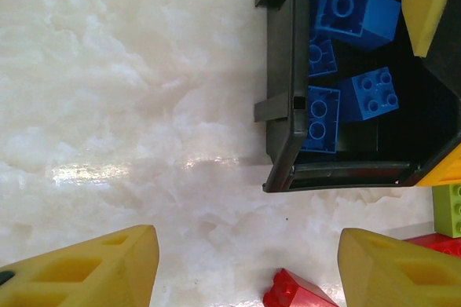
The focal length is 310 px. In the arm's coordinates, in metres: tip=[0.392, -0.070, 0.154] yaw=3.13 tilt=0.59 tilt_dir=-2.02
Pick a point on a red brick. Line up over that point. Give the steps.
Red brick: pixel (300, 294)
Where the gripper would land: (195, 189)
Gap right in the picture ≈ 0.070 m
Gap up in the picture ≈ -0.070 m
Picture right, in the arm's axes = (cos(yaw), sin(yaw)) = (cos(3.13), sin(3.13)) = (-1.000, 0.012)
Picture up, in the arm's axes = (-sin(yaw), cos(yaw)) = (-0.012, -1.000)
Move = gap right × picture right + gap up × picture up = 0.070 × (-1.000, 0.012) + (-0.070) × (-0.012, -1.000) = (-0.069, 0.071) m
Target = tip + move = (0.392, -0.070) + (-0.069, 0.071) = (0.323, 0.001) m
Distance to move = √((-0.069)² + 0.071²) = 0.099 m
Lined up before the move (within 0.02 m)? 0.099 ≥ 0.02, so no
